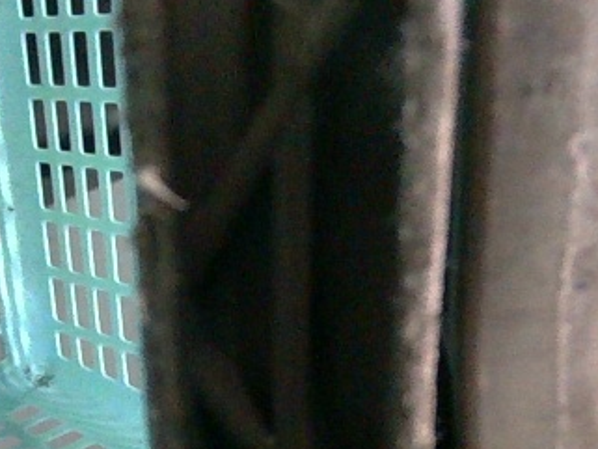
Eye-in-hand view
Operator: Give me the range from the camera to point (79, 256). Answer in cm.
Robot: roughly 33.9 cm
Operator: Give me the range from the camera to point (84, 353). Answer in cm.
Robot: roughly 35.7 cm
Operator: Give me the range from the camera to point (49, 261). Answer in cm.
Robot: roughly 34.5 cm
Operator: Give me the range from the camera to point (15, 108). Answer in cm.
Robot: roughly 32.9 cm
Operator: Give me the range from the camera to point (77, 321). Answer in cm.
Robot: roughly 35.1 cm
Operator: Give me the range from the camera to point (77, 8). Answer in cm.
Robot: roughly 30.6 cm
